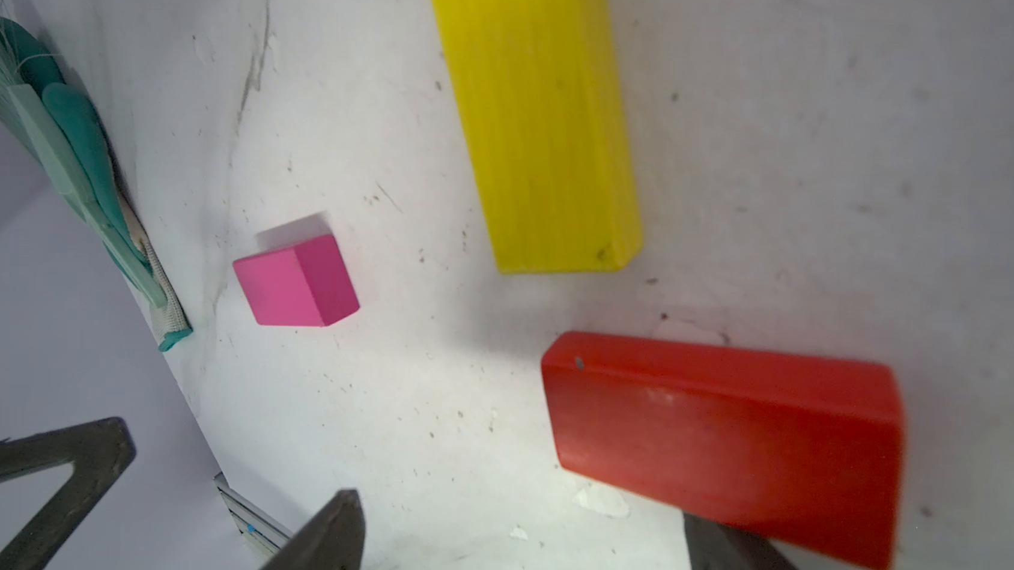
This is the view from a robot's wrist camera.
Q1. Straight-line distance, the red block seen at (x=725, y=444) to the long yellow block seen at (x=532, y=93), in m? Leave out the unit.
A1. 0.066

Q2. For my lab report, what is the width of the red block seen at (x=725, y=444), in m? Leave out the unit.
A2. 0.032

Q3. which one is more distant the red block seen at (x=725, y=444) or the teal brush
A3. teal brush

